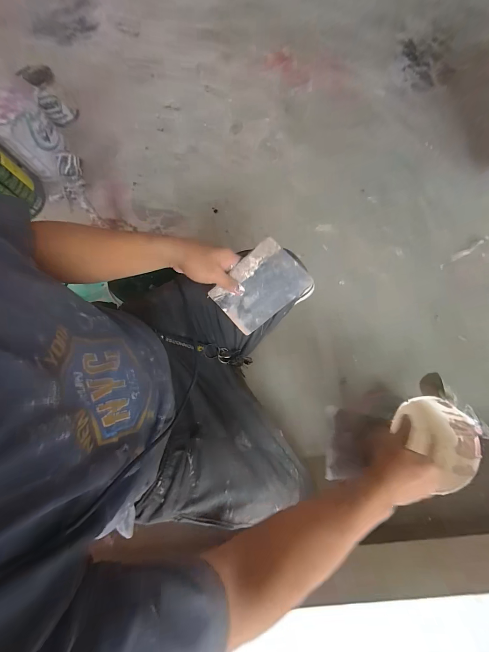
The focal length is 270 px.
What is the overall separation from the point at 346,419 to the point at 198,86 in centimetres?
121.7

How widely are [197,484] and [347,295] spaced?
0.627 meters

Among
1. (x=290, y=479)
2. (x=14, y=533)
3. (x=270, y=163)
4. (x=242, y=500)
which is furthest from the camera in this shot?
(x=270, y=163)

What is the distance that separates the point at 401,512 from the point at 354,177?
928 millimetres

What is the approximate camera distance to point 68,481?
0.659 ft

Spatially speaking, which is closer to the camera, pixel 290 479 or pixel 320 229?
pixel 290 479

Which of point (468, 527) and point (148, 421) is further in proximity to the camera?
point (468, 527)

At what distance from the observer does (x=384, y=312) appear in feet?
2.579

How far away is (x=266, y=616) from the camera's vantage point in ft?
0.858

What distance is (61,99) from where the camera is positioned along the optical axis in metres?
0.967

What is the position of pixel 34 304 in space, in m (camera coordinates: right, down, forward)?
(-0.186, -0.019, 0.239)

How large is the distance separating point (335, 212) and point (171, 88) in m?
0.839

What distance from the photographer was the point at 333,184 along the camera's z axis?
85.8cm

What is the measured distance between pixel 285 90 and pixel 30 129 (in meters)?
0.853

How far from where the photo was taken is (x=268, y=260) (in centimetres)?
39.6

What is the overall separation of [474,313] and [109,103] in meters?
1.500

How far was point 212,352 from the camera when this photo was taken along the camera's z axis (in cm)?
49.0

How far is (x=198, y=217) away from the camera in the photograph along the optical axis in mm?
870

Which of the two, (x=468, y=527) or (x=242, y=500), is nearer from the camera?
(x=242, y=500)

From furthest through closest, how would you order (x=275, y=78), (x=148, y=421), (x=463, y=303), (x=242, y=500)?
(x=275, y=78)
(x=463, y=303)
(x=242, y=500)
(x=148, y=421)

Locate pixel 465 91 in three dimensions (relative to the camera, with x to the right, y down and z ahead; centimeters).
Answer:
(71.9, -76.3, 88.0)

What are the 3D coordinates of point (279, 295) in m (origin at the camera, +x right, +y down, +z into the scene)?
(0.055, -0.047, 0.422)

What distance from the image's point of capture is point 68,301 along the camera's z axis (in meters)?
0.300
